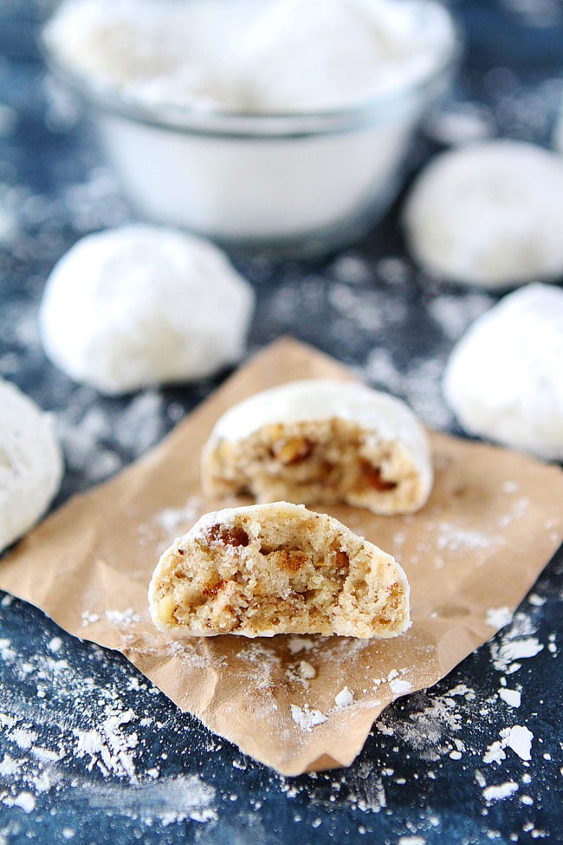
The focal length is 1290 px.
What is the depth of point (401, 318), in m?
0.287
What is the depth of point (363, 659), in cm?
21.2
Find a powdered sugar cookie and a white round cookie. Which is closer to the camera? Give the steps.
Powdered sugar cookie: at (276, 577), depth ~ 20.9 cm
White round cookie: at (143, 308), depth ~ 25.8 cm
Compare the depths: 20.9 < 25.8
Answer: powdered sugar cookie
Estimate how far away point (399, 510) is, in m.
0.236
